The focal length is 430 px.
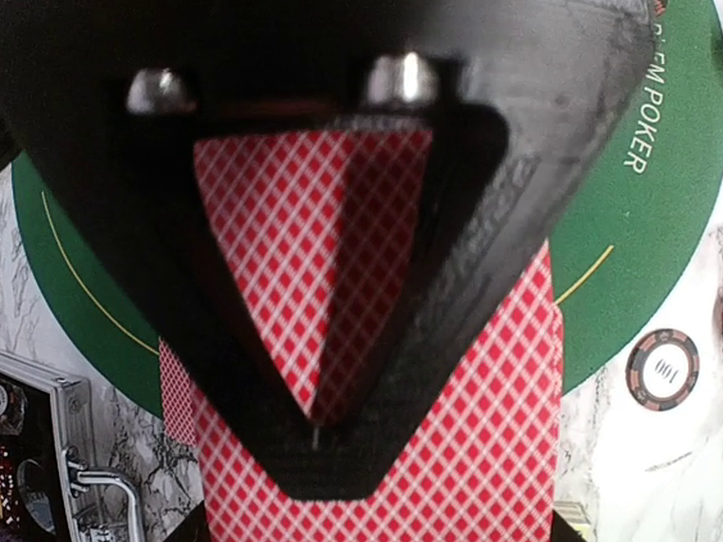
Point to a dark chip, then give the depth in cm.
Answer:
(663, 369), 16.5 cm

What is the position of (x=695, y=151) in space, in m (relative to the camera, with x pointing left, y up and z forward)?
(-0.163, 0.060, 0.163)

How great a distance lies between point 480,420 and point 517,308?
0.73 inches

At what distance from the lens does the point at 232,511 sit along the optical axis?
0.068m

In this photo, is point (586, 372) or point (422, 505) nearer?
point (422, 505)

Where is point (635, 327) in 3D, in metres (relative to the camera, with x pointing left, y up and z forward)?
(-0.125, -0.025, 0.169)

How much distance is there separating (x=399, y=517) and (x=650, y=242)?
173 millimetres

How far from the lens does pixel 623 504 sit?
0.168m

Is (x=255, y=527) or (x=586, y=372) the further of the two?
(x=586, y=372)

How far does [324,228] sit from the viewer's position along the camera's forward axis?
0.221 ft

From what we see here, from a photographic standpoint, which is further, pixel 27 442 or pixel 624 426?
pixel 27 442

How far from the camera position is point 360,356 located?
0.218ft

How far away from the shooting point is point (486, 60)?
0.033m

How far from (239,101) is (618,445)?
0.701ft

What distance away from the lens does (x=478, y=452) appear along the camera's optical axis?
62 millimetres

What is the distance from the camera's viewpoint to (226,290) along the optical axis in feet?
0.166

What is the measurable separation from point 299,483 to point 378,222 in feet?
0.142

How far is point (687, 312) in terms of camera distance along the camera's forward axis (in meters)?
0.165

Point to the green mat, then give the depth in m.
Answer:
(683, 204), 0.165 m
